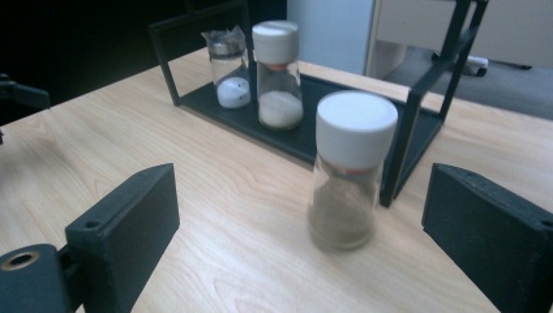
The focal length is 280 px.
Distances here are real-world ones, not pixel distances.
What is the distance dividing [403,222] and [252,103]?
286mm

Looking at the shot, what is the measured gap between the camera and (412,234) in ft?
0.879

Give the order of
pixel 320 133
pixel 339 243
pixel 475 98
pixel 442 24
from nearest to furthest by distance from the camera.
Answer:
1. pixel 320 133
2. pixel 339 243
3. pixel 442 24
4. pixel 475 98

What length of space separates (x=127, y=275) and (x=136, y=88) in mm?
567

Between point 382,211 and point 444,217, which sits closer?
point 444,217

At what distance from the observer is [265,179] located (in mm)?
337

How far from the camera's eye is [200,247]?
0.885 ft

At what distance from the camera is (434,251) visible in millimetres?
253

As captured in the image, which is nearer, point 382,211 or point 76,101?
point 382,211

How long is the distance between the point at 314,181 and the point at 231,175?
0.459 feet

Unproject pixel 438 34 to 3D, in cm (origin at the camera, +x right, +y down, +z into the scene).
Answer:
(80.9, -60.8, 140.2)

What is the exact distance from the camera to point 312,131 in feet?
1.289

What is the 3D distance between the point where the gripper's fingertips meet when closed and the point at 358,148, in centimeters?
8.6

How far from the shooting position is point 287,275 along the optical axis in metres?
0.244

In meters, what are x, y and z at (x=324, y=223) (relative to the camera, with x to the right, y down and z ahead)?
(0.040, 0.057, 0.241)

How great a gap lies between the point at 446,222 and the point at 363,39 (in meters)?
1.808

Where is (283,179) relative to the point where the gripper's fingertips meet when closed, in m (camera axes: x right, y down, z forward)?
(0.000, 0.020, 0.224)

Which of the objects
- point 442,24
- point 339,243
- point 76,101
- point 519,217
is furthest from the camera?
point 442,24

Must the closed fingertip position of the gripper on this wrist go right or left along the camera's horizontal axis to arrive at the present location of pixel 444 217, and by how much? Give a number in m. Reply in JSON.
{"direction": "right", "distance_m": 0.043}

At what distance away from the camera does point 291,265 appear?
251mm

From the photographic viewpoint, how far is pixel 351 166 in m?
0.197

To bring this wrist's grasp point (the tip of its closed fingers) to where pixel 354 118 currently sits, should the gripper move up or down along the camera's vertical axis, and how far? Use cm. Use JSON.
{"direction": "up", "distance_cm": 3.2}

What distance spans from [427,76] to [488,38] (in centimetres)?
131.6

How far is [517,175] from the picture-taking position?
31.5cm

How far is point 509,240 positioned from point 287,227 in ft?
0.742

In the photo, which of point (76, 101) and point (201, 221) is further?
point (76, 101)

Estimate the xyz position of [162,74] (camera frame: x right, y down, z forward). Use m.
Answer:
(-0.242, -0.174, 0.602)
